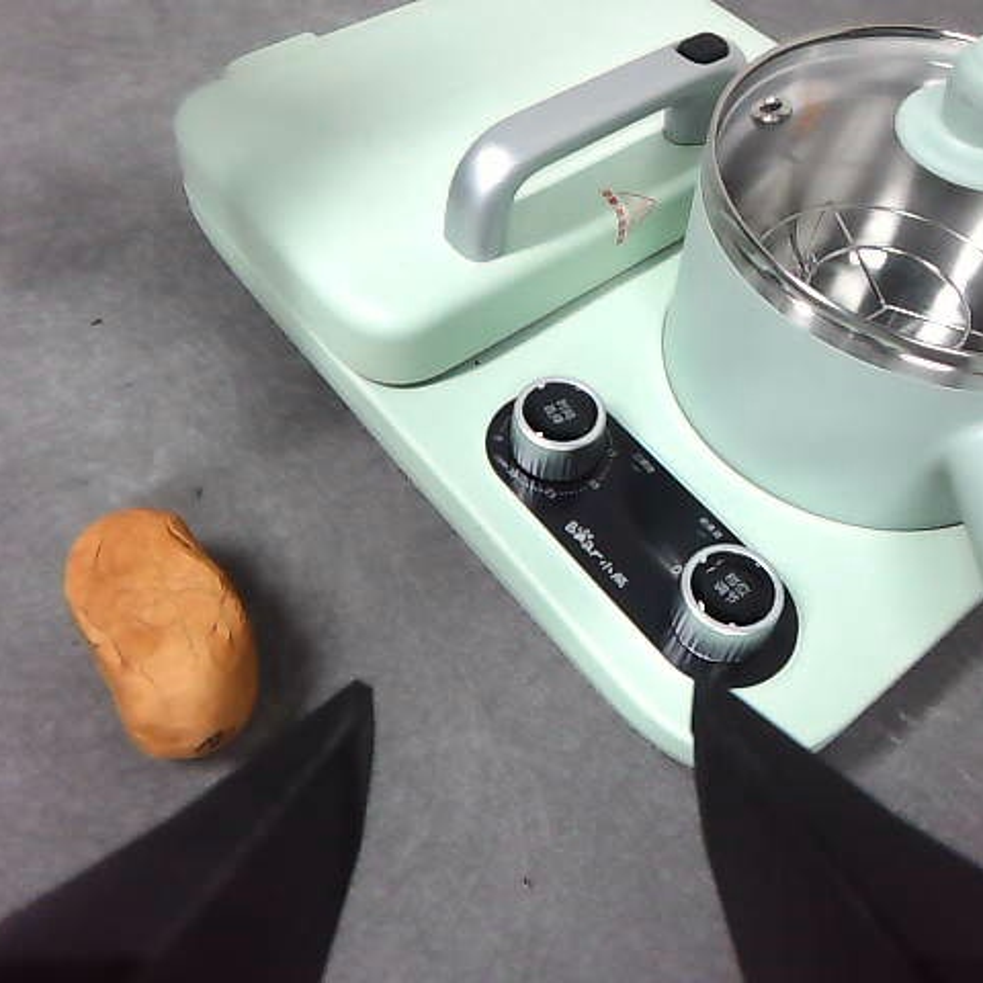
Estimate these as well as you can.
If a hook dragged the potato horizontally until it lined up with the picture's centre, would it move left or right? Answer in JSON.
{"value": "right"}
Which vertical edge of the frame is the closest one to the pot at column 920, row 287, left or right? Answer in JSON.
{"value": "right"}
